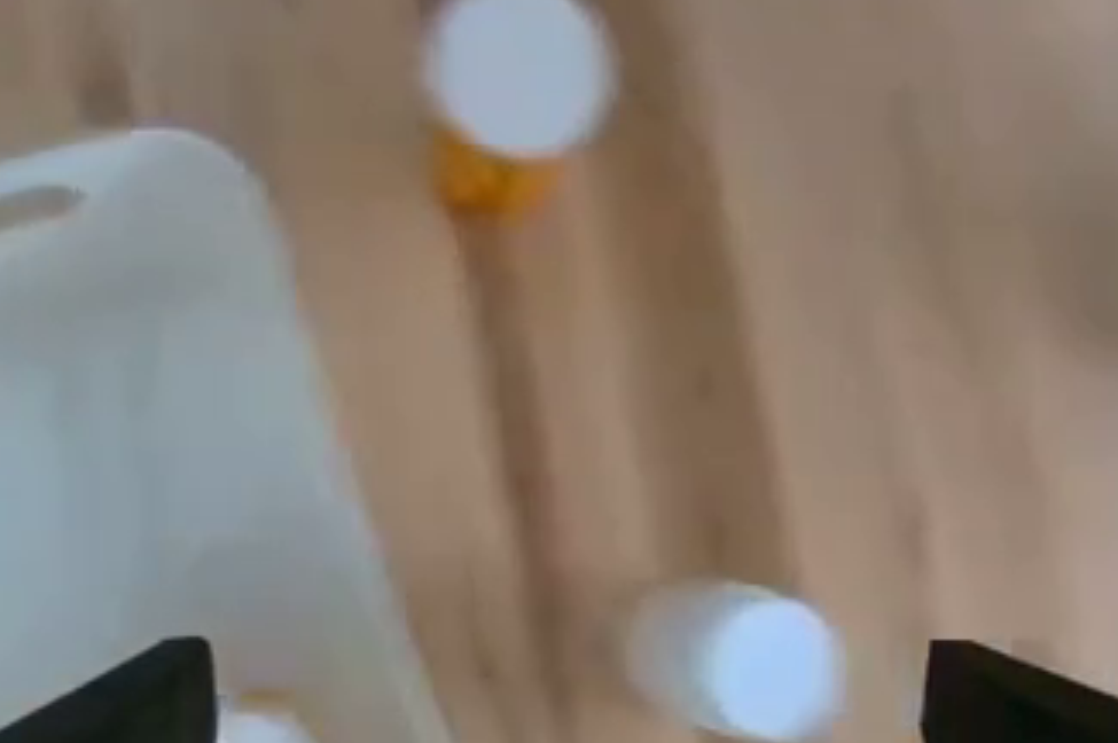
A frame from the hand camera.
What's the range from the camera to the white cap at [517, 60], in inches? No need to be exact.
Approx. 11 inches

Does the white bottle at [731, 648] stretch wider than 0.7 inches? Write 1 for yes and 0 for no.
1

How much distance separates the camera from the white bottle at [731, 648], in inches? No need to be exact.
Approx. 10 inches

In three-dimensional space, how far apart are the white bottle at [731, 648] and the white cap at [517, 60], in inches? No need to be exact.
Approx. 6 inches

